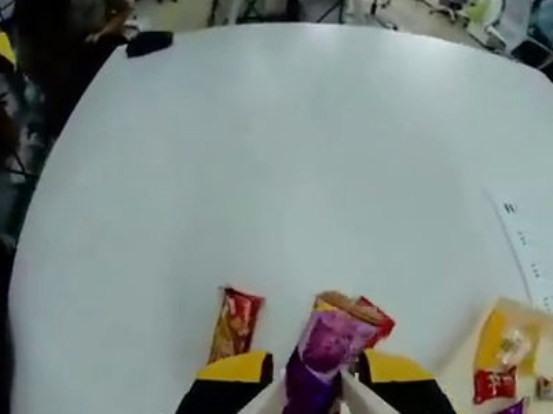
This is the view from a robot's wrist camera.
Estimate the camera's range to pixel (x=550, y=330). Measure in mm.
162 mm
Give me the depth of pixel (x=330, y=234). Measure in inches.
10.0 in
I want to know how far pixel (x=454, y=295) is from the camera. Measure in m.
0.216 m
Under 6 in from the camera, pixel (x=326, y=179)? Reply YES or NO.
NO
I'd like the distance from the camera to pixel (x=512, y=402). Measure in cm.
14.6 cm
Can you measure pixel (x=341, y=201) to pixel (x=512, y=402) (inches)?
10.1 in
